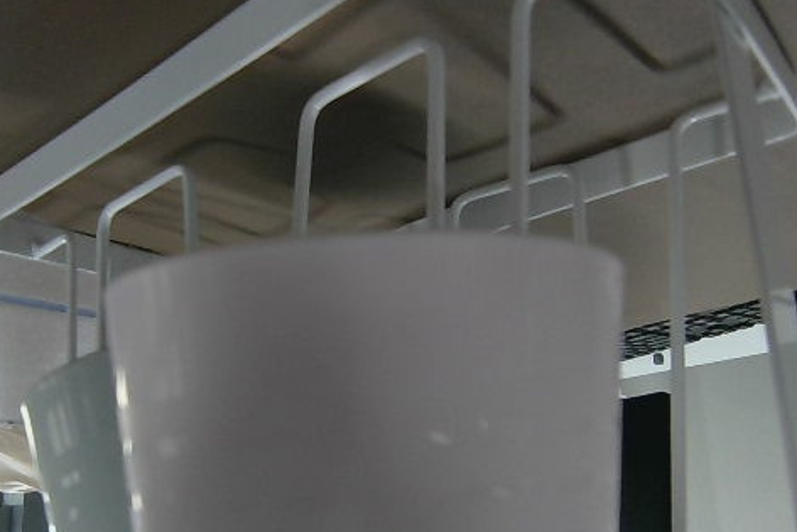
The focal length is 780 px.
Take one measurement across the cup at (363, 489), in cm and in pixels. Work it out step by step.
Real size ≈ 7.1 cm
Edges: (132, 489), (617, 489)
Size in the image = 617 - 132 = 485 px
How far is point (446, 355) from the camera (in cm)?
9.5
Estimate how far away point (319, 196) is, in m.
0.266
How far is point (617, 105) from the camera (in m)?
0.215
